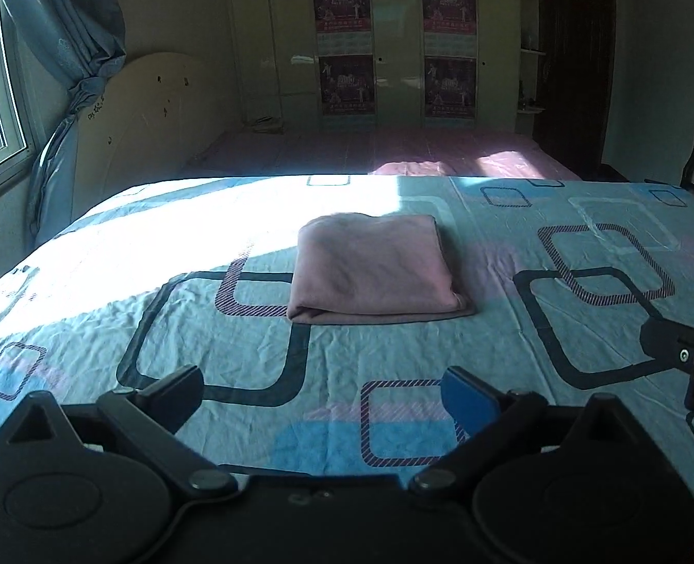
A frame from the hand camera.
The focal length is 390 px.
1. Tell me the distance from the camera to the surface at (286, 395).
Maybe 42.6 centimetres.
2. Compute the depth of the pink garment at (373, 270) in camera coordinates.
Looks like 61.8 centimetres.
3. Tell me which of the blue patterned sheet at (179, 342) and the blue curtain at (59, 32) sits nearer to the lens.
The blue patterned sheet, I think.
4. The surface at (255, 153) farther than the surface at (160, 12) by?
About 62.8 centimetres further away.
5. What's the front-to-back distance from the surface at (486, 328) to the surface at (78, 238), relative to the camera?
Estimated 21.1 centimetres.
6. How far off is the surface at (616, 69) from whoever took this picture?
I'd estimate 258.7 centimetres.
